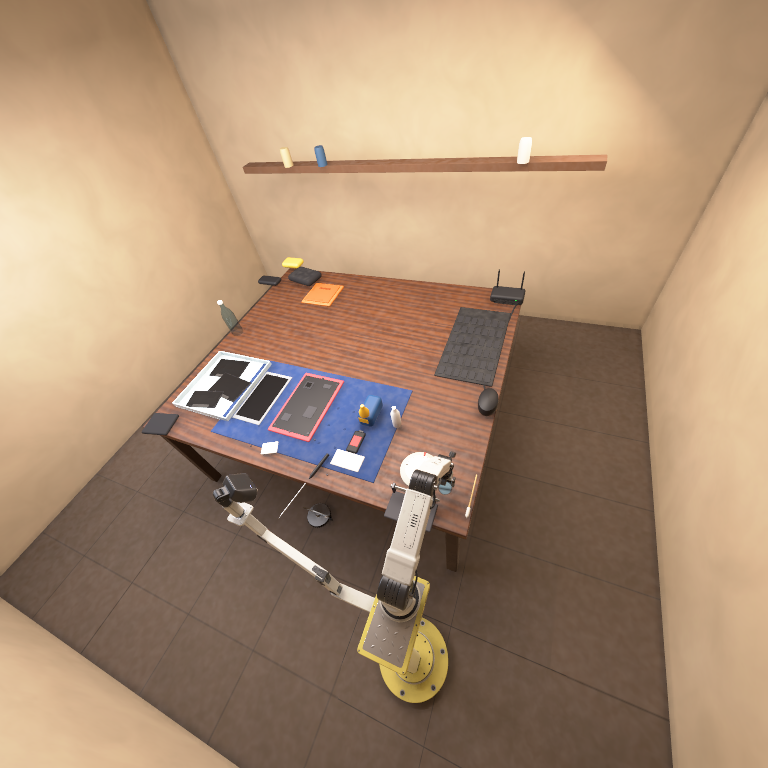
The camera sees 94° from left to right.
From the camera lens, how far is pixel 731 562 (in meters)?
1.421

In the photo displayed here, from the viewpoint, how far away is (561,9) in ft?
6.332

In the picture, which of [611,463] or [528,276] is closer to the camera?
[611,463]

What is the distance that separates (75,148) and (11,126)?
0.329 metres

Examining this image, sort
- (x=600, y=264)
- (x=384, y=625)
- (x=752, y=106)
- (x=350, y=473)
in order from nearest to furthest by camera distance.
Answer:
(x=384, y=625)
(x=350, y=473)
(x=752, y=106)
(x=600, y=264)

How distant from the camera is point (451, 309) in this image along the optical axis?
8.182 feet

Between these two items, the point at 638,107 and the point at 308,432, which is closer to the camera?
the point at 308,432

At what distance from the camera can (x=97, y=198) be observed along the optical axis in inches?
101.84

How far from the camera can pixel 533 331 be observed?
10.838ft

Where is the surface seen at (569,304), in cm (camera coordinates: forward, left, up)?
(320.1, -167.4, 71.7)

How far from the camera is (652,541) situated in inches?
81.34

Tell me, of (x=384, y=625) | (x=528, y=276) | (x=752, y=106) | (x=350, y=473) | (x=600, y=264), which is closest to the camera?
(x=384, y=625)

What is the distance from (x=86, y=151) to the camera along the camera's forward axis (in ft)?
8.115

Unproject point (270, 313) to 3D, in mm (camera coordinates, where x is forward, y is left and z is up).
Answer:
(2771, 887, 551)

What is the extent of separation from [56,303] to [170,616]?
88.17 inches

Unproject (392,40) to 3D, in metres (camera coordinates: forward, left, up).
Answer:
(2.285, -0.055, 2.213)

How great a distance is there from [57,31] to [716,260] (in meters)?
4.242

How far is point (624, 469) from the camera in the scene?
92.85 inches

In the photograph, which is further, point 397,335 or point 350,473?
point 397,335

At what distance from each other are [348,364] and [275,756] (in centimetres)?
202.4

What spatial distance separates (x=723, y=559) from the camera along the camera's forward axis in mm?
1470

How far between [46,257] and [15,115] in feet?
2.635

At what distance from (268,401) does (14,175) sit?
2.083 metres
